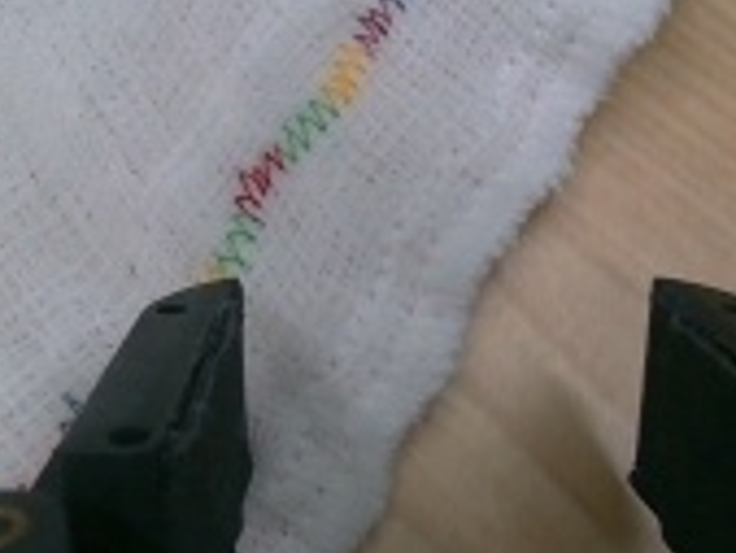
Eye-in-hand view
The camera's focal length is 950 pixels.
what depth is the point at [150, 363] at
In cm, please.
Depth: 8.0cm.

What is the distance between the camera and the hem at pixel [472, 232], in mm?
Roughly 135mm.

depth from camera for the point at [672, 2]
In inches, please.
6.0in from the camera.

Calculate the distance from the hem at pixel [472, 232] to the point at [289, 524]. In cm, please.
That's roughly 5.0cm.

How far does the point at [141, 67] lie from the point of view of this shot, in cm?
That's 13.9cm.

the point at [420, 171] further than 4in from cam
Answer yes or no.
Yes

